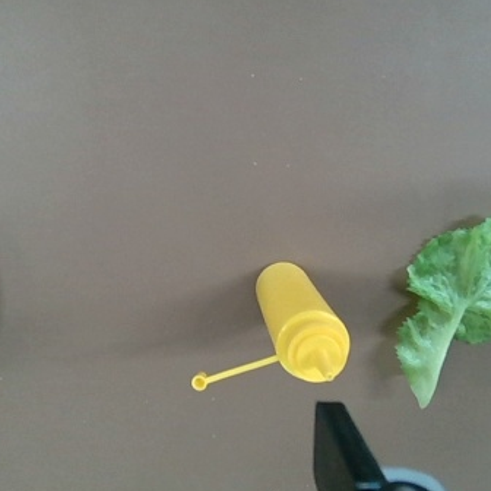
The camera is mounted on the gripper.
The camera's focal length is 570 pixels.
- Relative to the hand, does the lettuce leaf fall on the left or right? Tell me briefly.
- Right, judging by the image.
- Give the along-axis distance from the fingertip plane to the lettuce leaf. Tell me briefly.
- 12.3 in along the approach axis.
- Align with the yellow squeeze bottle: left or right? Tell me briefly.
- Right, that's it.
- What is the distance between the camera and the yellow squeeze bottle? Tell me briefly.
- About 14.2 in.
